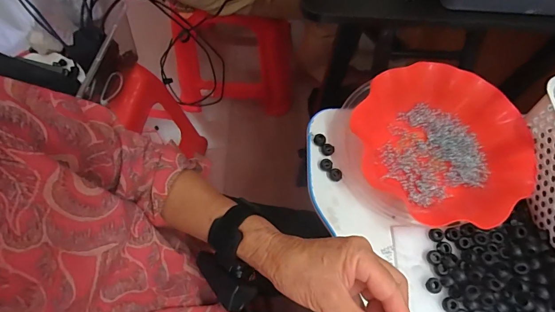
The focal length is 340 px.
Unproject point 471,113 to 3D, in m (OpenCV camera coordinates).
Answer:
(0.278, -0.061, 0.489)

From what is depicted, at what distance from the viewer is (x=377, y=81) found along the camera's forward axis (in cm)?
46.8

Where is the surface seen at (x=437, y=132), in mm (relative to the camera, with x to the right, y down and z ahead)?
(231, -34, 491)

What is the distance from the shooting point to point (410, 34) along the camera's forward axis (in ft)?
1.864

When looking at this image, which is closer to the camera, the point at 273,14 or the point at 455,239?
the point at 455,239

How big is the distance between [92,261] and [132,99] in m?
0.601

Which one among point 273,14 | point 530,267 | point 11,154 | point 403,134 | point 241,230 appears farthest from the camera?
point 273,14

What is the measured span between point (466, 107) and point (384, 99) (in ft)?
0.397

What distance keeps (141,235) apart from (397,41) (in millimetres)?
510

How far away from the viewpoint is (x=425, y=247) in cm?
43.7

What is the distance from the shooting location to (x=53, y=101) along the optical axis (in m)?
0.293

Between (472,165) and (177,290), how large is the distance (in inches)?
16.21

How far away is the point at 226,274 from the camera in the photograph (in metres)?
0.337

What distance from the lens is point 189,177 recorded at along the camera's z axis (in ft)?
1.183

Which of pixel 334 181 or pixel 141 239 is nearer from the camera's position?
pixel 141 239

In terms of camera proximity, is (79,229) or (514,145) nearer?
(79,229)

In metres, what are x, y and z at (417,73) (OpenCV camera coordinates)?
(0.199, -0.118, 0.485)

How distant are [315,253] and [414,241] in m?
0.219

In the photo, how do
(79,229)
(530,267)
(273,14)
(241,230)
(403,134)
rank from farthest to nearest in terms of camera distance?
(273,14)
(403,134)
(530,267)
(241,230)
(79,229)

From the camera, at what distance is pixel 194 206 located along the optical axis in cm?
34.2

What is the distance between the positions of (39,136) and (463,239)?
0.465 m

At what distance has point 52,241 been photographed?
0.811ft

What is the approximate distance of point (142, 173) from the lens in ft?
1.188
